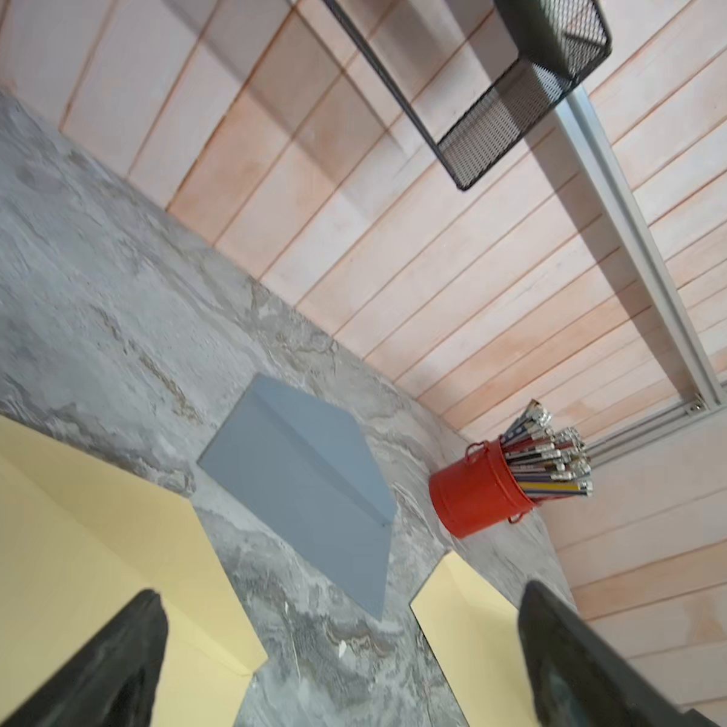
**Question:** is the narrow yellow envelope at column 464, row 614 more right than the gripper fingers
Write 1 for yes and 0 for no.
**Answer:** 1

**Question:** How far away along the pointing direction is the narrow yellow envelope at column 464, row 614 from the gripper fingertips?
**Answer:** 24 centimetres

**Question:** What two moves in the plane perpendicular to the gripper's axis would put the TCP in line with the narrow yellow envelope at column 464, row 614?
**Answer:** 14 centimetres to the right, 35 centimetres down

